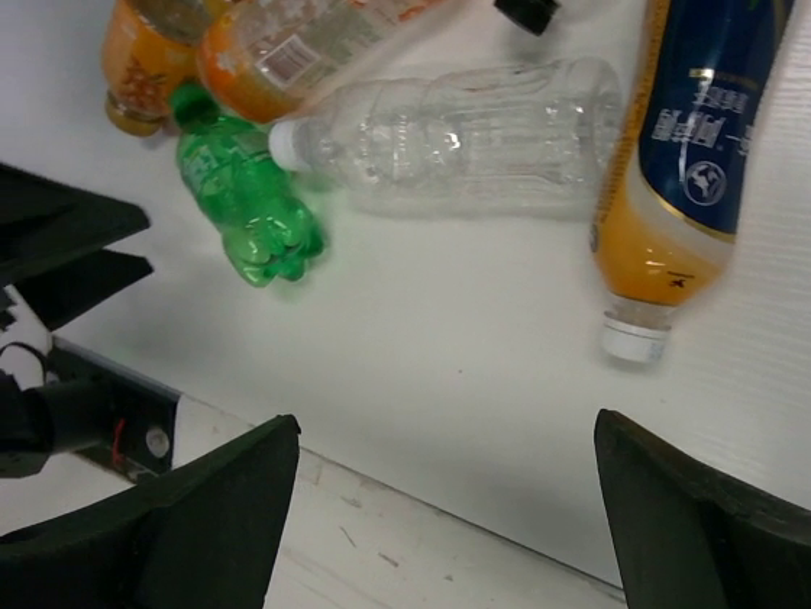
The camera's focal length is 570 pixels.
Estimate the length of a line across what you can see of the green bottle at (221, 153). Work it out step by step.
Real size ≈ 16.2 cm
Endpoints: (181, 85), (296, 279)
Size in the image = √((296 − 181)² + (279 − 85)²) = 226 px
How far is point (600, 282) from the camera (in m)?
0.310
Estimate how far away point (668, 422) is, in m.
0.302
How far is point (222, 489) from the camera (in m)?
0.103
